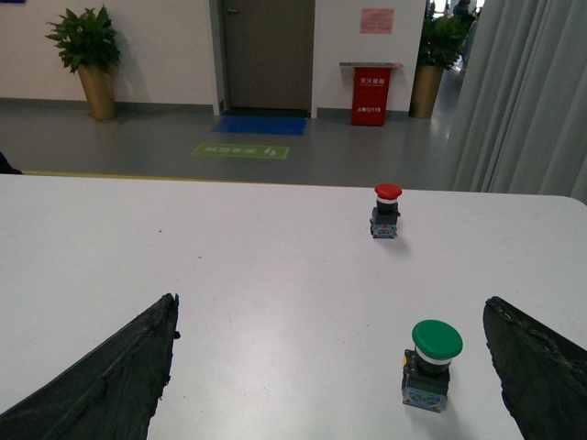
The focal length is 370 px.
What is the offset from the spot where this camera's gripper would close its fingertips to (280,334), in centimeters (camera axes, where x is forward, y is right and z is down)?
(28.3, -2.3, 9.3)

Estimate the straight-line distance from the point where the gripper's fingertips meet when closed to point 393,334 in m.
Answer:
0.312

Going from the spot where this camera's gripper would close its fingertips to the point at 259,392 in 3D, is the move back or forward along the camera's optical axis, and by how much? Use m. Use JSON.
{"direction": "forward", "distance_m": 0.222}

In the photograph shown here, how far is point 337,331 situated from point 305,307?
0.158 feet

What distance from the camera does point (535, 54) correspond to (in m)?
1.119

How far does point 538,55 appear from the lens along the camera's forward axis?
111.0cm

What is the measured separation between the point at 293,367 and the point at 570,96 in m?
1.173

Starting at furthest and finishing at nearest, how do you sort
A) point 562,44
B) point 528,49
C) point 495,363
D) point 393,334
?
point 528,49 → point 562,44 → point 393,334 → point 495,363

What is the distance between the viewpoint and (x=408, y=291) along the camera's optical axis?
43.9cm

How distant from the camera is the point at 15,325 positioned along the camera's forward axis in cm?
39.0

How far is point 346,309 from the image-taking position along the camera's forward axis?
1.359 feet

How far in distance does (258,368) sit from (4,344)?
26.4 centimetres

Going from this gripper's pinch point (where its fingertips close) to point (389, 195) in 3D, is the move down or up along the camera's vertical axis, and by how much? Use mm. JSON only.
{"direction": "up", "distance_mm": 62}

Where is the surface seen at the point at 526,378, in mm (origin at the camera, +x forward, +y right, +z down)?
(83, 53, 35)

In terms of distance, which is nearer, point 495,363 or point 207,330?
point 495,363

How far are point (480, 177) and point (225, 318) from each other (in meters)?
1.426

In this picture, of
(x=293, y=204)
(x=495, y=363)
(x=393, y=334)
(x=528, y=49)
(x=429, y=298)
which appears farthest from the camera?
(x=528, y=49)

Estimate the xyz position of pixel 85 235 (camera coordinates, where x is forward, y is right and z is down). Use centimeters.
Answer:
(54.8, -31.5, 1.6)

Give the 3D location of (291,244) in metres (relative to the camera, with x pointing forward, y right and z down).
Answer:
(0.527, -0.004, 0.029)

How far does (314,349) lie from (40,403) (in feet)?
1.065

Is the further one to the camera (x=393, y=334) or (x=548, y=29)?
(x=548, y=29)

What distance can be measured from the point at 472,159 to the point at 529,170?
1.241ft

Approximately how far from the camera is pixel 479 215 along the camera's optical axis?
598 mm

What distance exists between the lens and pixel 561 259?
1.636ft

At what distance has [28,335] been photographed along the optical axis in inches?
14.94

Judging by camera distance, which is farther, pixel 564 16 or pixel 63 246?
pixel 564 16

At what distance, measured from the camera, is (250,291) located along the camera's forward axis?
0.440 metres
